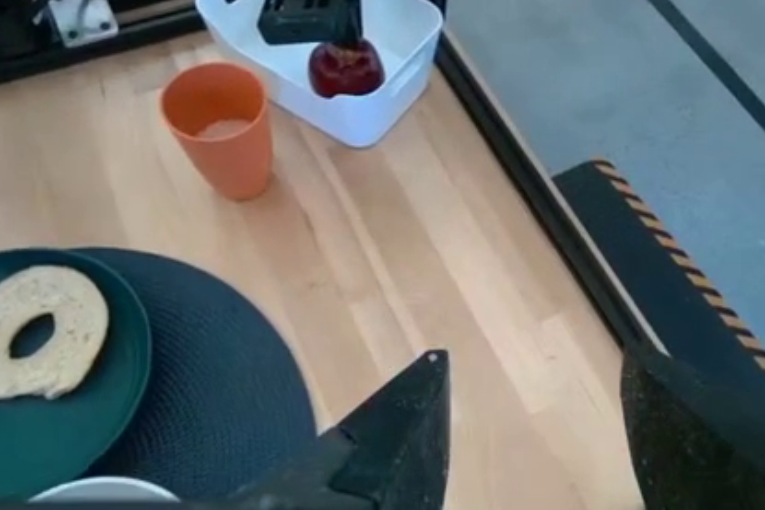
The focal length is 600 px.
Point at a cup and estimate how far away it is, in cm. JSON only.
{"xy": [216, 94], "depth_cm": 49.1}
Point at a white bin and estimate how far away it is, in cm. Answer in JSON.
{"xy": [400, 17], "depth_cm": 57.4}
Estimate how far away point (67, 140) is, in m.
0.550
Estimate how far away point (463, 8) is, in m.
1.901
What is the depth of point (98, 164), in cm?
54.4
